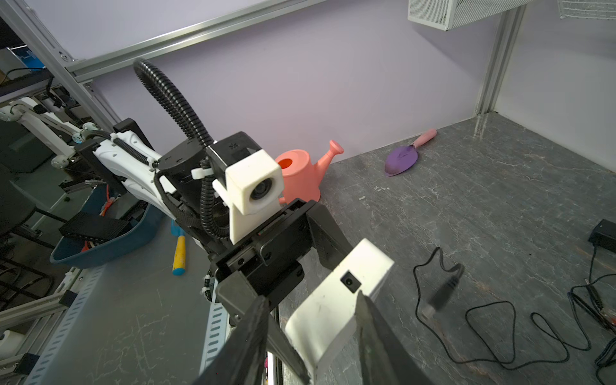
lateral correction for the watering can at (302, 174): left
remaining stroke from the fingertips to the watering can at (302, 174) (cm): 39.6
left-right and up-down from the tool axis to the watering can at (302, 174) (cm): left by 1.5; down by 11.7
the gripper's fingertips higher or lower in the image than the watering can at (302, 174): lower
